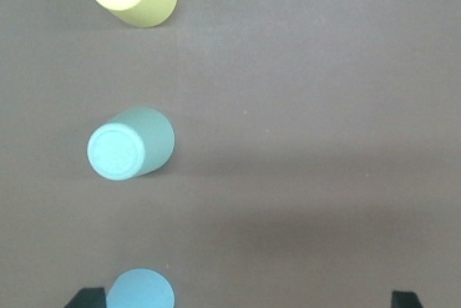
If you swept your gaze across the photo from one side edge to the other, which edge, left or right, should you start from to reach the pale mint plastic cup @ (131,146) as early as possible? Left
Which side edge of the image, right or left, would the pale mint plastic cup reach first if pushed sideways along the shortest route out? Left
